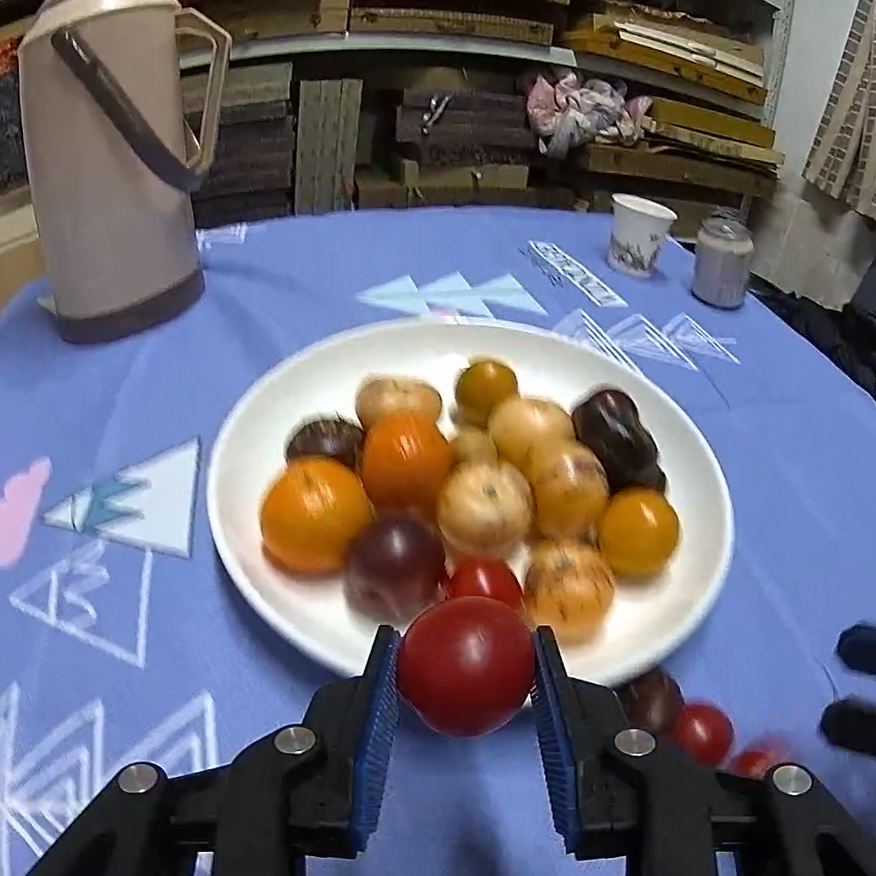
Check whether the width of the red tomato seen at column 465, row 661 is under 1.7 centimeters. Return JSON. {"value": false}
